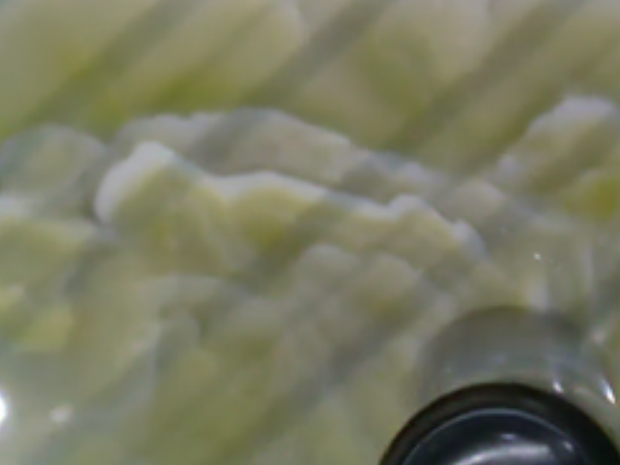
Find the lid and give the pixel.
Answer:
(497, 453)

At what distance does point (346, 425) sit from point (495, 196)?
0.292 feet

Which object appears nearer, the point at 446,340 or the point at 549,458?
the point at 549,458

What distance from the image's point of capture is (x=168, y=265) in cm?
38.1

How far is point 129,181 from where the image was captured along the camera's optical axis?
0.377 meters

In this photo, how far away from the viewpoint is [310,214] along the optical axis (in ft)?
1.217

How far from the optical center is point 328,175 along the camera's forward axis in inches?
14.48

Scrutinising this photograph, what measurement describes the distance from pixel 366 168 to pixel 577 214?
0.068m

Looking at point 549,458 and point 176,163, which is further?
point 176,163

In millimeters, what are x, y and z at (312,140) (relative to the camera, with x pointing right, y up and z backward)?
(1, 29, -366)

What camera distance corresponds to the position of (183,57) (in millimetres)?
367

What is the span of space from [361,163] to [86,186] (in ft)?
0.285

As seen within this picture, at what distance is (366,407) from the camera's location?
0.380m

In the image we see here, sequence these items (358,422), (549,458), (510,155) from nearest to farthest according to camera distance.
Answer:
1. (549,458)
2. (510,155)
3. (358,422)

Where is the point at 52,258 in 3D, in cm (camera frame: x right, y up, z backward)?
(-8.0, -0.8, -38.6)

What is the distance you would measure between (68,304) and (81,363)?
0.065 feet

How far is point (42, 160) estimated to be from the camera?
38.0 cm

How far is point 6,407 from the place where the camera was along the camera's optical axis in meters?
0.397
